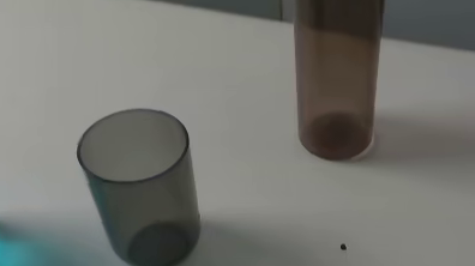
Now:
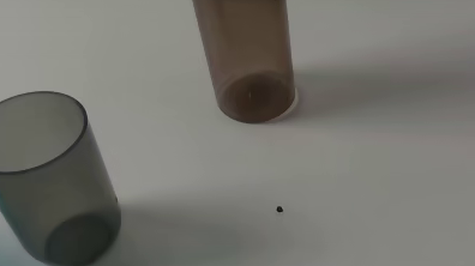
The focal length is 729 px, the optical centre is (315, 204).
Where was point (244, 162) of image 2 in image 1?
[315, 196]
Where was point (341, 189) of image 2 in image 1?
[402, 237]
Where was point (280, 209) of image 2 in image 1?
[343, 246]
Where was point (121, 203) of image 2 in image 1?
[203, 219]
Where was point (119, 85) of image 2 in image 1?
[211, 104]
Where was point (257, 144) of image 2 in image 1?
[330, 180]
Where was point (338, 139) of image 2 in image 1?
[406, 188]
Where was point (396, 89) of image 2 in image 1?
[467, 147]
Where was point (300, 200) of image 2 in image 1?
[363, 241]
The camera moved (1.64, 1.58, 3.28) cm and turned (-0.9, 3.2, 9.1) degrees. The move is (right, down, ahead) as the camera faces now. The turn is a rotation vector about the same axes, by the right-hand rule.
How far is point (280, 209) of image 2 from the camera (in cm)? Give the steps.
Same point in image 1: (343, 246)
Lens distortion: small
Corrected for the turn = (343, 246) rotated by (0.9, -3.2, -9.1) degrees = (308, 233)
Shift in x = 308 − 280 = 28 px
Pixels from centre = 308 − 315 = -7 px
Depth = (focal length × move right − pixels from centre × move ahead) / shift = (729 × 1.64 − (-7) × 3.28) / 28 = (1195.56 − (-22.96)) / 28 = 1218.52 / 28 = 43.5 cm
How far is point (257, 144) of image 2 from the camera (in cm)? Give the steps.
Same point in image 1: (330, 180)
Lens distortion: small
Corrected for the turn = (330, 180) rotated by (0.9, -3.2, -9.1) degrees = (285, 170)
Shift in x = 285 − 257 = 28 px
Pixels from centre = 285 − 315 = -30 px
Depth = (focal length × move right − pixels from centre × move ahead) / shift = (729 × 1.64 − (-30) × 3.28) / 28 = (1195.56 − (-98.4)) / 28 = 1293.96 / 28 = 46.2 cm
